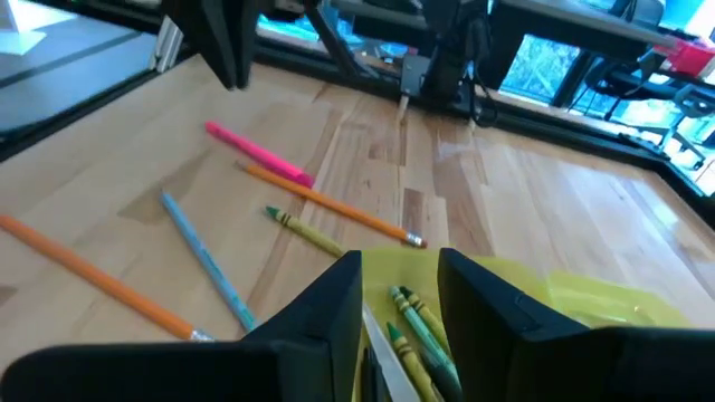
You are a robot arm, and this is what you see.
Q: Would panning the wrist camera slightly right bring the blue pencil located at <239, 308> nearer the image centre?
A: no
Q: After img = np.flipud(img), which side of the green crayon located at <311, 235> is the orange pencil located at <18, 229> on, left or right?
A: left
Q: If this photo were rotated 180 degrees, which would then sit nearer the top edge, the green crayon or the blue pencil located at <239, 308>?
A: the blue pencil
Q: If the green crayon were nudged slightly to the left from the camera's view, would the green crayon and the orange pencil located at <18, 229> end up further apart or closer together?
A: closer together
